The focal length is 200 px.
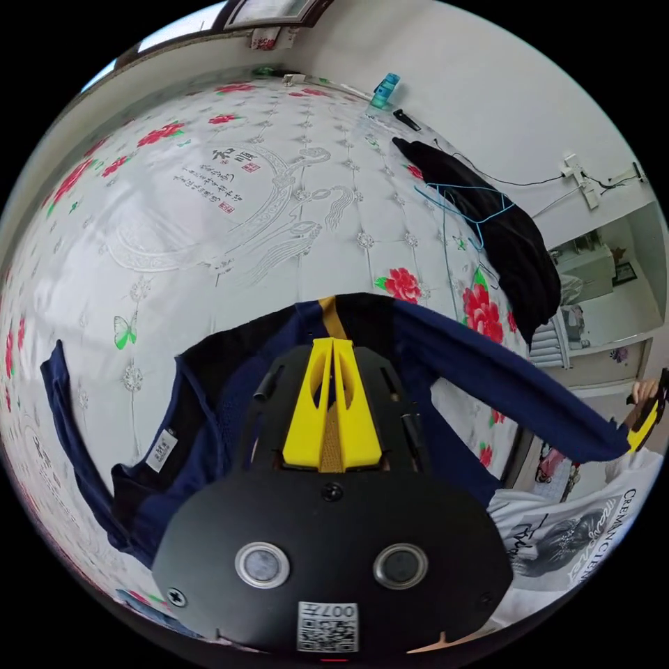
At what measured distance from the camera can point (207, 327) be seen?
212 mm

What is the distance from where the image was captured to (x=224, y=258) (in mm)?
232

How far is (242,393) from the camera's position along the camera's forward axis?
8.15 inches

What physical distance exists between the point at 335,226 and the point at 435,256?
0.241 meters

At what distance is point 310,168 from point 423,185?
1.197ft

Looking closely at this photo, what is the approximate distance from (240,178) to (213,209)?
92 millimetres

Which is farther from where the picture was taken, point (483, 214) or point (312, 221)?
point (483, 214)

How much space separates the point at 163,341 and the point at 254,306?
0.129 m

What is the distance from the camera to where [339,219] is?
31.2 cm

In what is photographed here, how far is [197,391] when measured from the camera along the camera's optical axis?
187mm

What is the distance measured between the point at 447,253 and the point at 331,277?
0.330m

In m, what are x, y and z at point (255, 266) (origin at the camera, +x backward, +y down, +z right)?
(-0.246, -0.102, -0.115)

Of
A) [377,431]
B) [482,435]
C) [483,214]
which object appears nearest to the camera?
[377,431]

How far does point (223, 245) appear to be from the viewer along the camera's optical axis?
0.234 meters

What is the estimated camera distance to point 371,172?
38.2 centimetres

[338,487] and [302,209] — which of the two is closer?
[338,487]

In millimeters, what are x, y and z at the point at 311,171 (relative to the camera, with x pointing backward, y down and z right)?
(-316, -350, -56)

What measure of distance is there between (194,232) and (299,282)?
0.606 ft

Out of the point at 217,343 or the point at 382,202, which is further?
the point at 382,202

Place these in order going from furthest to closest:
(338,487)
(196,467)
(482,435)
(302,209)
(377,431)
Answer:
(482,435)
(302,209)
(196,467)
(377,431)
(338,487)

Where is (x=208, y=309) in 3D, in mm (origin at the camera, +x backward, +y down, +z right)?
(-215, -40, -165)

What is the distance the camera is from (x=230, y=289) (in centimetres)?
22.9

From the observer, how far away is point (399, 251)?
1.139 ft
